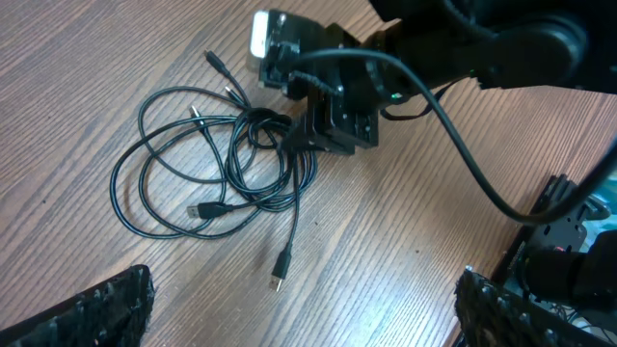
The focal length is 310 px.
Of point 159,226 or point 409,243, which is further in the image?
point 409,243

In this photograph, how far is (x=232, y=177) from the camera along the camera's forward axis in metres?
0.35

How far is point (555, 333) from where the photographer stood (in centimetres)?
6.0

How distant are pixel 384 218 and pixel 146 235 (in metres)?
0.27

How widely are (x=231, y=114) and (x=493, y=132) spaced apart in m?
0.36

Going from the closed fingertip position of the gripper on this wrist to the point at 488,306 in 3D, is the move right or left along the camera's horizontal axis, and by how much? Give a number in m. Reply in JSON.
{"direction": "right", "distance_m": 0.047}

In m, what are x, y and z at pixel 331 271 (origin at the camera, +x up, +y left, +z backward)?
(-0.114, -0.025, -0.365)

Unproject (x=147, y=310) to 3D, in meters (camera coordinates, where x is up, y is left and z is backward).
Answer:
(-0.042, 0.049, -0.094)

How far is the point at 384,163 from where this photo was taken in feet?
1.32

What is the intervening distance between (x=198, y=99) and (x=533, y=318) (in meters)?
0.36

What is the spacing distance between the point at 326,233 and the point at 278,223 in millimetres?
59

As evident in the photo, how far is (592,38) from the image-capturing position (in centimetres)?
14.2

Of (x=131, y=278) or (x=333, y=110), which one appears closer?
(x=131, y=278)

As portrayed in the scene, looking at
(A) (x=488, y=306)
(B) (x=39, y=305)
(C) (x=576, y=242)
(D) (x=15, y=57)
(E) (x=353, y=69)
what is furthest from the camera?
(C) (x=576, y=242)

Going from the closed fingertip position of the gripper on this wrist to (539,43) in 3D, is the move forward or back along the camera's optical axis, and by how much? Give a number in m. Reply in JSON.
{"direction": "forward", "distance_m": 0.052}

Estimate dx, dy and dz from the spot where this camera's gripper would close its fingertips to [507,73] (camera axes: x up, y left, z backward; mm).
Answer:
(88, -108, -73)

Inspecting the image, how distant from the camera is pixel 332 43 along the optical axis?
0.857ft

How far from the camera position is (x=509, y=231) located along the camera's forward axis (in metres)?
0.43

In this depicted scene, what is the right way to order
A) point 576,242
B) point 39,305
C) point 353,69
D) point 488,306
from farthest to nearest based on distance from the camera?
point 576,242, point 39,305, point 353,69, point 488,306

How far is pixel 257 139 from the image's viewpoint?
36.7 cm

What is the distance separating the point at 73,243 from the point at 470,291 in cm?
36.2

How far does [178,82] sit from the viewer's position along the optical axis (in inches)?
14.15

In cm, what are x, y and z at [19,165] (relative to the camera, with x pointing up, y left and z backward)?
(0.9, 29.1, -31.2)

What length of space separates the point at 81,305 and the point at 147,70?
34.8cm

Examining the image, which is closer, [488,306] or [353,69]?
[488,306]

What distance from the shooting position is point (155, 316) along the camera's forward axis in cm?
31.8

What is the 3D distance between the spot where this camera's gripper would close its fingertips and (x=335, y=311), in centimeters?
29.4
